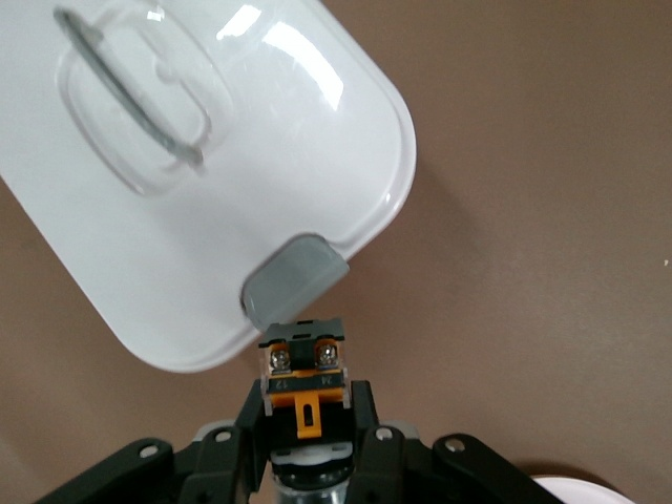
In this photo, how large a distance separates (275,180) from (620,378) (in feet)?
1.080

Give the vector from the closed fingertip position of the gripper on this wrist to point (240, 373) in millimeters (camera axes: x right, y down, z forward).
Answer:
(-88, 61, 245)

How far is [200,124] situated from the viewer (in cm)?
25.0

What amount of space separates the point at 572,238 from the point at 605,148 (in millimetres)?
81

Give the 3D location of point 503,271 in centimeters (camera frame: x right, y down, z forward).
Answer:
(14.6, 1.6, 36.0)

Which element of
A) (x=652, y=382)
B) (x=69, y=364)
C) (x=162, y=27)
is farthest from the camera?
(x=69, y=364)

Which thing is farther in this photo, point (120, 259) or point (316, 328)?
point (120, 259)

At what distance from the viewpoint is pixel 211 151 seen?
9.76 inches

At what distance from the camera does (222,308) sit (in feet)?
0.803

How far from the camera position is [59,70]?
272 mm

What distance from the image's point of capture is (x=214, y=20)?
24.7cm

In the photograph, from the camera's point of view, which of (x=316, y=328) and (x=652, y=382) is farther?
(x=652, y=382)

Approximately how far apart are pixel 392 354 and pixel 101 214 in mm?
264

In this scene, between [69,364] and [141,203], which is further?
[69,364]

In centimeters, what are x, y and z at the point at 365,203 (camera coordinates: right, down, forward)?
(1.5, -2.8, 22.8)

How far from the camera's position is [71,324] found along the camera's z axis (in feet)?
1.471

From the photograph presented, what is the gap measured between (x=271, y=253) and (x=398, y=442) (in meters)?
0.147

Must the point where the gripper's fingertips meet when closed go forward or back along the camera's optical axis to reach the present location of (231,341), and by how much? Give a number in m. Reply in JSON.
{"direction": "forward", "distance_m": 0.081}

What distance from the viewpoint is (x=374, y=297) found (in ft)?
1.254

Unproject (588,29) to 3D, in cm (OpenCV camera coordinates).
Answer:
(21.5, -19.3, 34.7)

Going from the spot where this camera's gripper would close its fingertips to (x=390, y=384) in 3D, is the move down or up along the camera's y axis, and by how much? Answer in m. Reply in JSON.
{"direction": "down", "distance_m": 0.063}

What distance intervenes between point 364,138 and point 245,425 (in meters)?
0.163

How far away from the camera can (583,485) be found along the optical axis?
1.089 feet

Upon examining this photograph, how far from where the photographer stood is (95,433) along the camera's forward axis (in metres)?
0.442

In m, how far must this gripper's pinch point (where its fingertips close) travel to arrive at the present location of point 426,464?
0.065

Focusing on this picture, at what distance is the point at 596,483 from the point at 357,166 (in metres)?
0.342

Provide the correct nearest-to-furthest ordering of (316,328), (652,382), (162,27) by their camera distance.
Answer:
(316,328), (162,27), (652,382)
